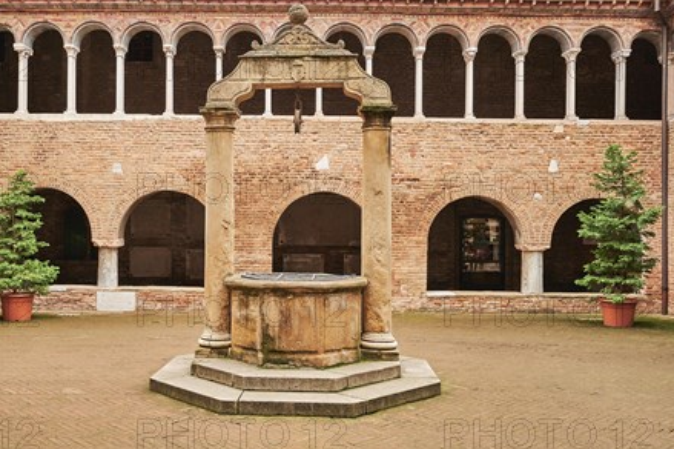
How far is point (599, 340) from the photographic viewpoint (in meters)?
13.3

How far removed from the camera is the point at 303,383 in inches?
302

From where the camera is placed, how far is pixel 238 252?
1669 centimetres

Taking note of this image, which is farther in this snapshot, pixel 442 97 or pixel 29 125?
pixel 442 97

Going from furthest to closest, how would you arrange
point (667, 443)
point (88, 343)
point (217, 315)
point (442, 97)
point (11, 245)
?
point (442, 97) → point (11, 245) → point (88, 343) → point (217, 315) → point (667, 443)

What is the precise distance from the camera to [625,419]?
761 cm

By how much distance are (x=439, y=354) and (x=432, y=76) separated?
11.3m

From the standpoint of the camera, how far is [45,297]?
1664 centimetres

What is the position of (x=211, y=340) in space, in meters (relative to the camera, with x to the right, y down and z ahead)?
(-1.67, 1.54, 8.60)

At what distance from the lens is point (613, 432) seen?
7.07 meters

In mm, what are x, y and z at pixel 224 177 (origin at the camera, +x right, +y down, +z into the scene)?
(-1505, -628, 8721)

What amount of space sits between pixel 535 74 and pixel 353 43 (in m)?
5.68

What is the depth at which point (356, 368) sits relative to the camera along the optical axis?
26.9ft

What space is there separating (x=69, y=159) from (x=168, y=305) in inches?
179

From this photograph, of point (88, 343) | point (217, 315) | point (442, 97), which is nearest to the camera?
point (217, 315)

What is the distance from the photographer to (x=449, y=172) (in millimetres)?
17155

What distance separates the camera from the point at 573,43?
57.9 feet

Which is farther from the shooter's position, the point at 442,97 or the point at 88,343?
the point at 442,97

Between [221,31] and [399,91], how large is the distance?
5.98 meters

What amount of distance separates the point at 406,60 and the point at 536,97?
4.16 m

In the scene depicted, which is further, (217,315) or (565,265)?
(565,265)

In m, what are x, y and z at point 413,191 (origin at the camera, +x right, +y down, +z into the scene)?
(1.95, -0.85, 17.07)

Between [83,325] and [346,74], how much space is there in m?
9.03
